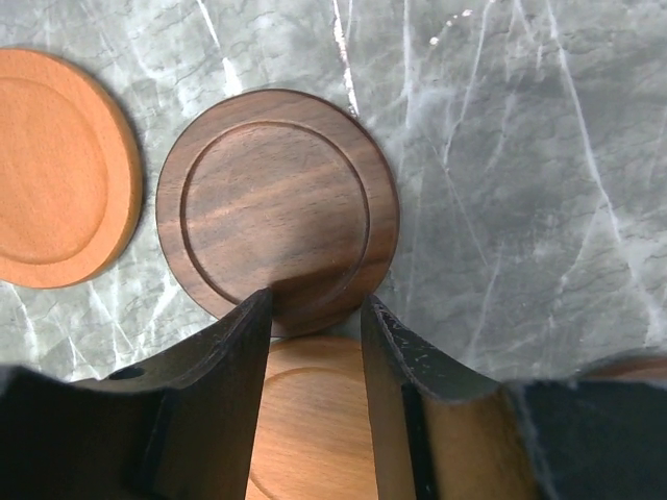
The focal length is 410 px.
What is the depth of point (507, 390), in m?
0.034
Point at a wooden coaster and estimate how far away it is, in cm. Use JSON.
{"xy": [70, 174], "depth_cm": 15.3}
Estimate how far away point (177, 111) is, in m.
0.150
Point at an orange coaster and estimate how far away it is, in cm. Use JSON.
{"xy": [314, 447], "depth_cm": 16.5}
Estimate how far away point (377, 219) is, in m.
0.144
